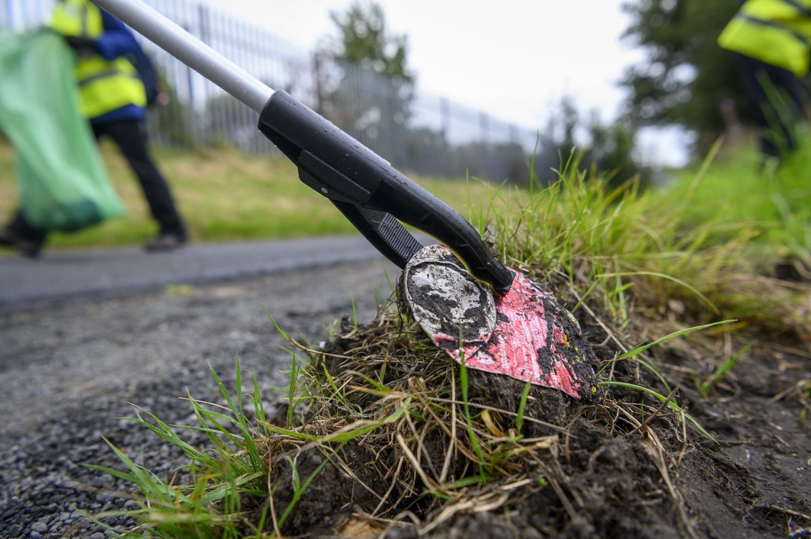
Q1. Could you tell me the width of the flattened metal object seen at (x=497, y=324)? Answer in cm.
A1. The flattened metal object seen at (x=497, y=324) is approximately 5.8cm in width.

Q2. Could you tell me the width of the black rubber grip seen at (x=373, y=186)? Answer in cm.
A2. The black rubber grip seen at (x=373, y=186) is approximately 3.5cm in width.

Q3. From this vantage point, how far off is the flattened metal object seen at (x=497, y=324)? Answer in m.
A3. From the lens, the flattened metal object seen at (x=497, y=324) is about 0.308m away.

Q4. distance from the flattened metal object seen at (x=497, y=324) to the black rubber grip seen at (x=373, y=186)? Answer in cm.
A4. As the crow flies, the flattened metal object seen at (x=497, y=324) to the black rubber grip seen at (x=373, y=186) is 10.1cm.

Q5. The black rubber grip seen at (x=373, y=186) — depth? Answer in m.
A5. From the lens, the black rubber grip seen at (x=373, y=186) is about 0.297m away.

